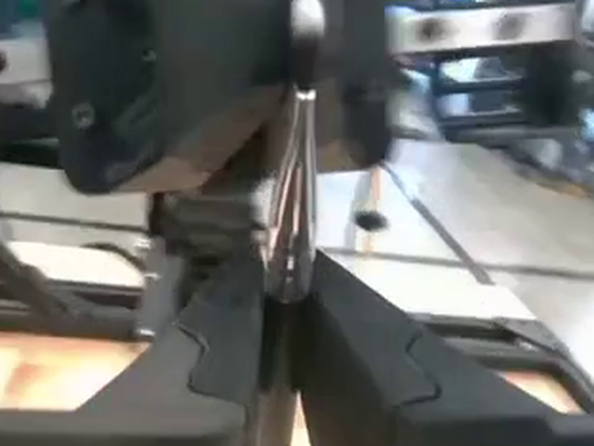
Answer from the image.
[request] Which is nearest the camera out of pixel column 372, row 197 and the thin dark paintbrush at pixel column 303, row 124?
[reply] the thin dark paintbrush at pixel column 303, row 124
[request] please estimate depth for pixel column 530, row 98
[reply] 17.2 centimetres
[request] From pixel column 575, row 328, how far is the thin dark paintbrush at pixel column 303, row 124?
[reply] 288.0 centimetres
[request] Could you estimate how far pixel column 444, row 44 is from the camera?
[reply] 15.4 centimetres
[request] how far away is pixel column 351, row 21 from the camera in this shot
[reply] 13.4 centimetres
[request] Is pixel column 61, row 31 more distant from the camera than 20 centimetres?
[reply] no
